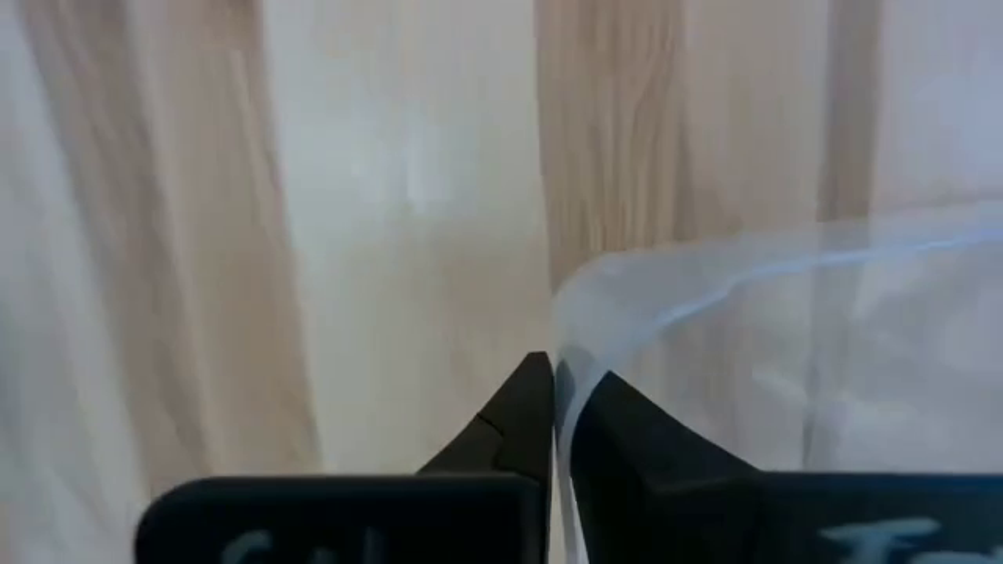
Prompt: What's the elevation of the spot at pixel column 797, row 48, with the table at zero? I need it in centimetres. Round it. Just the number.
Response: 0

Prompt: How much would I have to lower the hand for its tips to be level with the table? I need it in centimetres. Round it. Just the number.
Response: 8

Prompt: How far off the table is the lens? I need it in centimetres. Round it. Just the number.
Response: 18

